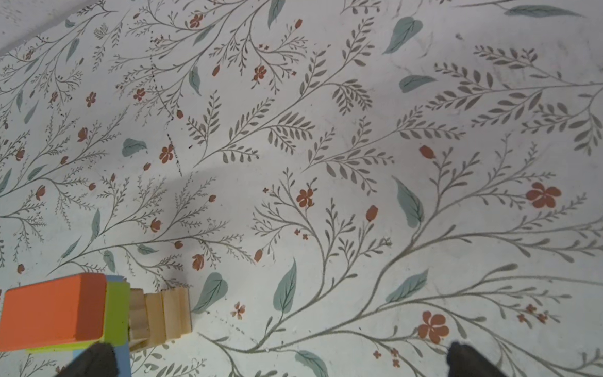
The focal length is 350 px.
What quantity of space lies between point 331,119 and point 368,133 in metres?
0.03

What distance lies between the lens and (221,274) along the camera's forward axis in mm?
257

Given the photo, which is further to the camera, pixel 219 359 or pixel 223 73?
pixel 223 73

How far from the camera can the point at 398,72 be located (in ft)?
0.80

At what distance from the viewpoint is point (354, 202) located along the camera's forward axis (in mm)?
233

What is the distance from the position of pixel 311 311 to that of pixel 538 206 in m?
0.14

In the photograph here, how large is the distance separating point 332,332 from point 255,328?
0.05m

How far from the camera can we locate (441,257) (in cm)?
20.8

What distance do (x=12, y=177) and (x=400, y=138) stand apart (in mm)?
433

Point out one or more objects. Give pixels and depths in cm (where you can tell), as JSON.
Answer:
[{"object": "lime green bar", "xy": [117, 314], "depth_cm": 17.7}, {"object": "light blue bar", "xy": [123, 365]}]

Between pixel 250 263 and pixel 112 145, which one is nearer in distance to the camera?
pixel 250 263

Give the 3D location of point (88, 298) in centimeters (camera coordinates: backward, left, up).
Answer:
(-16.7, 10.5, -5.0)

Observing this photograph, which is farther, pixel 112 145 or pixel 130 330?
pixel 112 145

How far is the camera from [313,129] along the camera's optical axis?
25.8cm

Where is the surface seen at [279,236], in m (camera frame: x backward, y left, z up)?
(-0.247, 0.016, -0.031)

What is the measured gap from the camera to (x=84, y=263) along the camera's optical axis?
12.20 inches

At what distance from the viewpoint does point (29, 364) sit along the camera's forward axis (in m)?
0.30

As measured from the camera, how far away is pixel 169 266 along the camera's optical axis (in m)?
0.27
